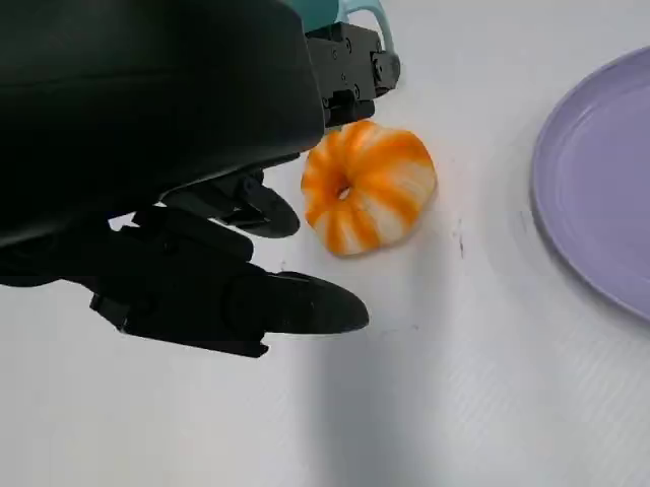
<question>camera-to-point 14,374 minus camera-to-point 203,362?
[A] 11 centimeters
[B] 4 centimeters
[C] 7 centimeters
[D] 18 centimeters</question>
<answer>C</answer>
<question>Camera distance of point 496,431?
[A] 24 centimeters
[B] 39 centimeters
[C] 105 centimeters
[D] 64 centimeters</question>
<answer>A</answer>
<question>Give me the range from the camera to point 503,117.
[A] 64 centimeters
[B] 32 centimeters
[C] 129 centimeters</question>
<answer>B</answer>
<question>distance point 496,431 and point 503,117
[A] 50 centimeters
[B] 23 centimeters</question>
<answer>B</answer>
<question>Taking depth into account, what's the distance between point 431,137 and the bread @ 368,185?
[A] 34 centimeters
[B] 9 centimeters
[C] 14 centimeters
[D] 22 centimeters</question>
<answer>B</answer>
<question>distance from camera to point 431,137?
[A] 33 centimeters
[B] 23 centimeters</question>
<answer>A</answer>
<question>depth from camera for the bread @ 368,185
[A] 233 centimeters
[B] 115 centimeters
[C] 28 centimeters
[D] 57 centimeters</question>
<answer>C</answer>
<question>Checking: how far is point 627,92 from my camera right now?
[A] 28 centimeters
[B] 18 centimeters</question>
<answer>A</answer>
